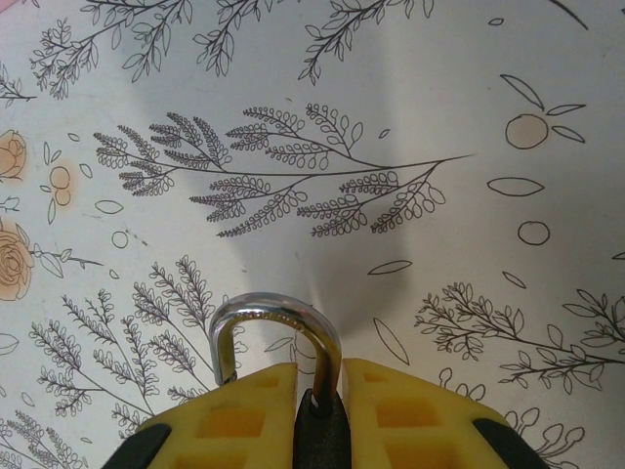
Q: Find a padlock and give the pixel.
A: (322, 430)
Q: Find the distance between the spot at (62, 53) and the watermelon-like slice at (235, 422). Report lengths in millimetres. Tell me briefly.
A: This image doesn't seem to have a watermelon-like slice in it.
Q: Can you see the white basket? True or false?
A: False
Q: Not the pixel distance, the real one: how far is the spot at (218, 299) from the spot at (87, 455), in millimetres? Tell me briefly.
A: ~79 millimeters
